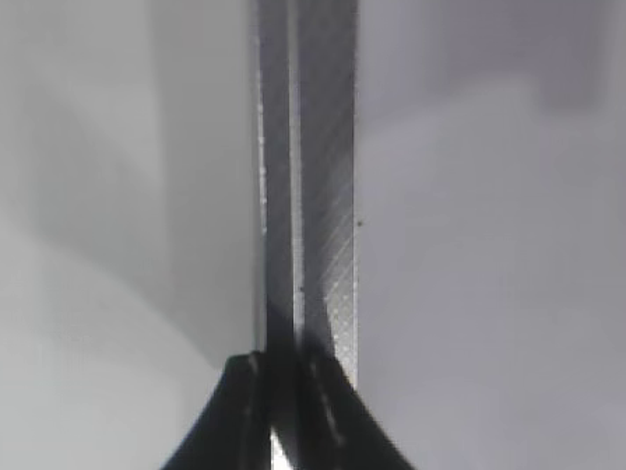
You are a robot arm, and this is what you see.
point 178,32 camera distance ... 114 mm
more distant: point 245,368 or point 215,455 ... Point 245,368
depth at point 64,86 ... 115 mm
3D distance between point 186,297 and point 215,455 ... 49 mm
Distance (point 404,193, point 178,32) ... 49 mm
measured depth of point 186,297 ... 130 mm
point 182,178 camera range ... 121 mm
